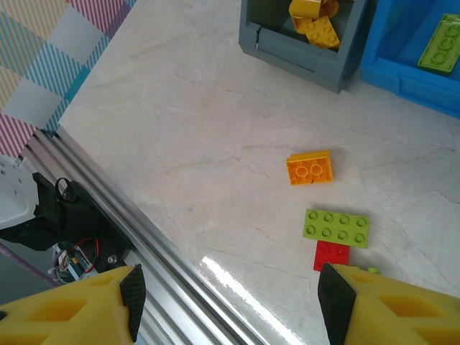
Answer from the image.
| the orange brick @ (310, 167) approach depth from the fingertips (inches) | 9 |
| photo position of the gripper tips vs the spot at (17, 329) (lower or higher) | higher |
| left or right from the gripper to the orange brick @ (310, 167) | right |
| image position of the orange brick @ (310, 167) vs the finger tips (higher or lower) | higher |
